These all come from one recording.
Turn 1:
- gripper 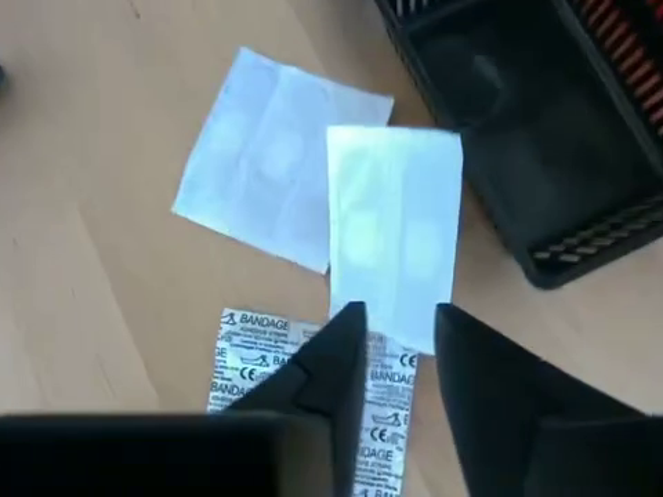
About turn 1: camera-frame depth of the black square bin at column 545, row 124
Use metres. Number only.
0.206
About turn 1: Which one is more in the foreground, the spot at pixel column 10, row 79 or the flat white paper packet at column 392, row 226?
flat white paper packet at column 392, row 226
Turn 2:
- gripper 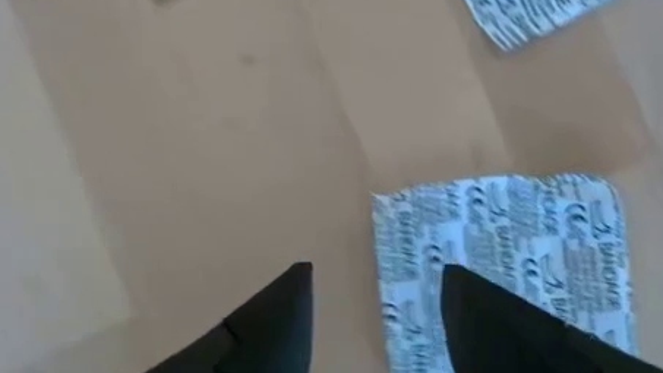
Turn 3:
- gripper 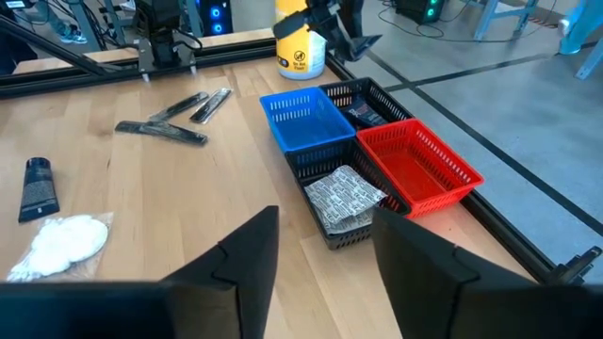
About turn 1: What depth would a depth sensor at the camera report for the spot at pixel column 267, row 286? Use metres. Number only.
0.212
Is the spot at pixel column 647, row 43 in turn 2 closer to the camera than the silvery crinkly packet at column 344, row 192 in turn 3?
Yes.
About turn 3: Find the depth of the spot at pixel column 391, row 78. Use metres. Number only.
2.382
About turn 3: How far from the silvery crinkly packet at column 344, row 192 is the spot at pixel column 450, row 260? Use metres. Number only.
0.350
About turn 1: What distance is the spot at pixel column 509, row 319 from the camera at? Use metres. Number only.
0.198
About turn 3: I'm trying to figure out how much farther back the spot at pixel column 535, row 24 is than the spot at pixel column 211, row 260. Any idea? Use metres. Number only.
3.147
